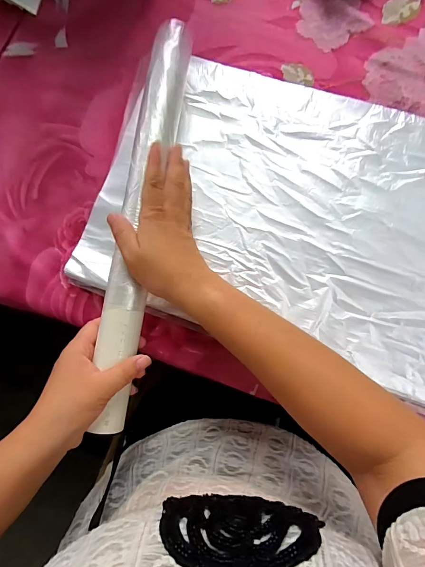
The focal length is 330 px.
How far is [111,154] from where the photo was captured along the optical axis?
39.5cm

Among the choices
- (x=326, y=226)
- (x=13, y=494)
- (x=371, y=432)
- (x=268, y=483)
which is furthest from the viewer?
(x=326, y=226)

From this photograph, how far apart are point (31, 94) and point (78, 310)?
0.270 meters

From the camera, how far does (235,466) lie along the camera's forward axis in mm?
335

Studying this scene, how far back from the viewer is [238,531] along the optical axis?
210 mm

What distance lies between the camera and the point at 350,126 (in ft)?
1.215

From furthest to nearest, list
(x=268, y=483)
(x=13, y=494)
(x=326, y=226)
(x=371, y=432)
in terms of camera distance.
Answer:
(x=326, y=226)
(x=268, y=483)
(x=13, y=494)
(x=371, y=432)

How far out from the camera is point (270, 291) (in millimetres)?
356

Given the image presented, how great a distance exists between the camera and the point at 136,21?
1.360ft

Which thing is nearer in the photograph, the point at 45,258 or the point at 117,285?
the point at 117,285

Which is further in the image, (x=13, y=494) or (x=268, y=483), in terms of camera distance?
(x=268, y=483)

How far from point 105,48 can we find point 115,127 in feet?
0.354

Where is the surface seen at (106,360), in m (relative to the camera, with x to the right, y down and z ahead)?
(-0.098, 0.071, 0.308)

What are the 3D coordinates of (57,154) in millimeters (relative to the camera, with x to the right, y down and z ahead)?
(-184, -153, 397)

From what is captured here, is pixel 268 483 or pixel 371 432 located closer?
pixel 371 432

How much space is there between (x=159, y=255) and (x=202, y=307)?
0.060 m

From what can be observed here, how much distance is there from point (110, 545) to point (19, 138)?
42.2 cm

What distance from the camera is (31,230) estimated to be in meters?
0.393

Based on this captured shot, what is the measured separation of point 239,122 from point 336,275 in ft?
0.666

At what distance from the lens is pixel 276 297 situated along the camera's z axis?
0.354 meters

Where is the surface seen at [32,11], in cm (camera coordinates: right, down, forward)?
(-22.4, -33.8, 41.5)

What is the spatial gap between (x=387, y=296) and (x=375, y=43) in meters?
0.292

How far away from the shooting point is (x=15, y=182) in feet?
1.306
